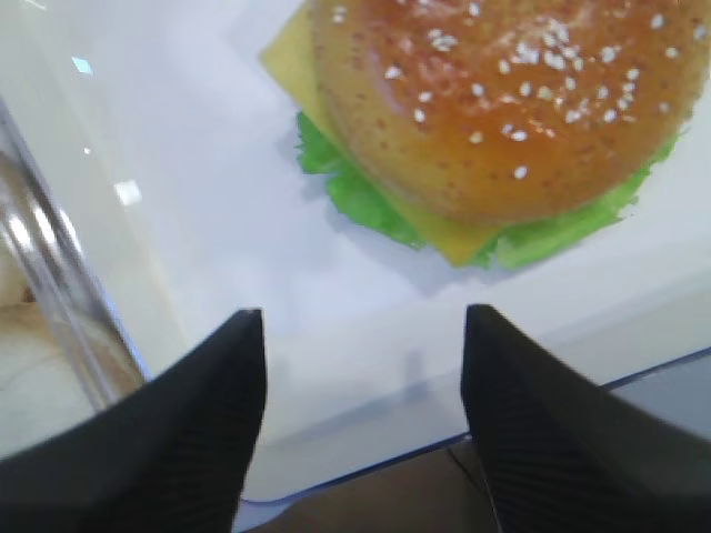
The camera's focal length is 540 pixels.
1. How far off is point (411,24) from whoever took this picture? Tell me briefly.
Roughly 12.1cm from the viewpoint.
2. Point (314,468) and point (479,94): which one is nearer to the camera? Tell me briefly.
Point (479,94) is in front.
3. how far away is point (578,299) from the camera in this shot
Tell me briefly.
19.1cm, roughly.
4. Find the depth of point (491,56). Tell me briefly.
I'd estimate 11.5cm.
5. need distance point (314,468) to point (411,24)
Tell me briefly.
My estimate is 16.5cm.
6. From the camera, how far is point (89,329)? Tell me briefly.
21.6cm or so.
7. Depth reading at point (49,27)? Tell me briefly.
22.9cm or so.
